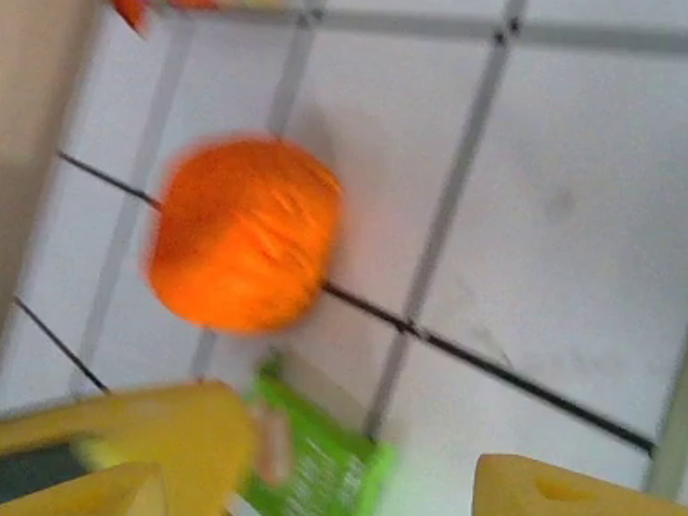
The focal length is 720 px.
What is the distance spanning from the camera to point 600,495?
0.079 metres

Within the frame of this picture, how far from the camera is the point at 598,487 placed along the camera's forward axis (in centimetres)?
8.1

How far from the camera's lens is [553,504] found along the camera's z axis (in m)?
0.077

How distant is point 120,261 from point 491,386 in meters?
0.231

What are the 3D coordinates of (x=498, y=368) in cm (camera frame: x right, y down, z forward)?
(4.5, 3.2, 21.2)

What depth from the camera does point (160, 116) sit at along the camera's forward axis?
1.208ft

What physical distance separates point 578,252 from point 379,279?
0.071 m

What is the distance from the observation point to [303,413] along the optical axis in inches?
9.63

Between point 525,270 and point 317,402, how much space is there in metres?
0.092

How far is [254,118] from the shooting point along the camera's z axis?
0.312m

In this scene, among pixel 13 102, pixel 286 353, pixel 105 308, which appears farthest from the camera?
pixel 13 102

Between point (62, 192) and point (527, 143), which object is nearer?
point (527, 143)

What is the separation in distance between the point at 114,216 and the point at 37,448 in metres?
0.273

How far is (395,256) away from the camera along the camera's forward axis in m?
0.245

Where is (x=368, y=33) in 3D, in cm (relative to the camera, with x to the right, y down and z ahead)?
(0.9, -8.6, 27.1)

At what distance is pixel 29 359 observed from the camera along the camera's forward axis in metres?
0.431

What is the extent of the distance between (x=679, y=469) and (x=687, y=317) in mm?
36

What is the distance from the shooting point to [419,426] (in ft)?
0.748

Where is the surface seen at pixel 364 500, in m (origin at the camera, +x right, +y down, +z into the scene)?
(0.006, 0.076, 0.228)

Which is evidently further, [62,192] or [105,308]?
[62,192]

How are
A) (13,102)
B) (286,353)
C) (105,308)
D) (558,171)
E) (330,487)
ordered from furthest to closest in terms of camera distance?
(13,102), (105,308), (286,353), (330,487), (558,171)

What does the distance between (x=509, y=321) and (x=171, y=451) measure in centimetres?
11.1

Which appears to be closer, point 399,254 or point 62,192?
point 399,254
